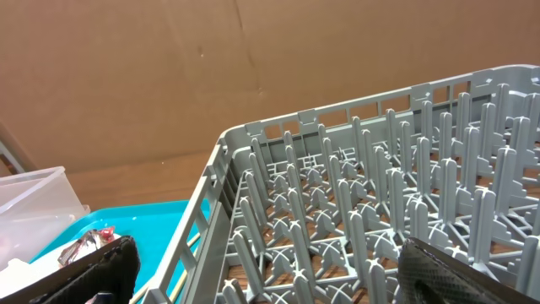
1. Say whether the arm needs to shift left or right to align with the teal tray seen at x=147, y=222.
left
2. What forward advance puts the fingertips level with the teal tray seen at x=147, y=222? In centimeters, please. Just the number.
29.4
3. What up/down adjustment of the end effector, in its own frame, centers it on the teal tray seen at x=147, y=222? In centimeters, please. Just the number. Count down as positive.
22.9
